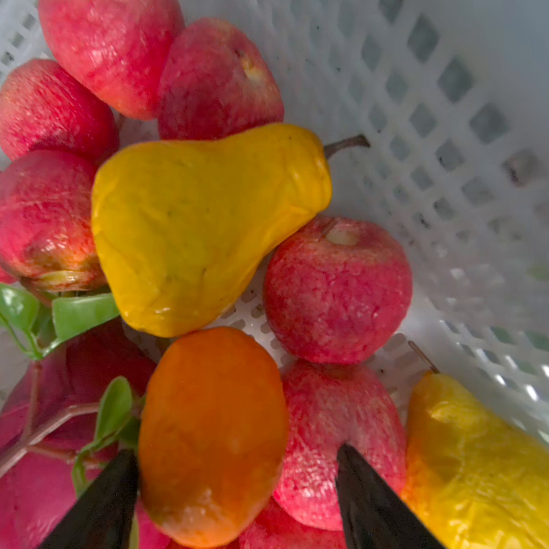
Left or right: in which direction does the dragon fruit seen at x=22, y=494 need to move to be horizontally centred, with the camera kept still?
Right.
Someone wants to drag the orange seen at x=213, y=428 to the dragon fruit seen at x=22, y=494. Do they drag it right or left in the picture?
Left.
Imagine someone sliding the dragon fruit seen at x=22, y=494 over to the red apple seen at x=332, y=428. Right or left, in the image?
Right.
Suppose the orange seen at x=213, y=428 doesn't move. Would the dragon fruit seen at x=22, y=494 have to travel farther from the camera or closer to the camera to reach it?
Closer.
So the gripper's too close to the dragon fruit seen at x=22, y=494 — which way should it move in the image, up or down?
Up.
Across the image, toward the yellow pear seen at x=203, y=223, which way does the dragon fruit seen at x=22, y=494 need to go? Left or right?
Right.
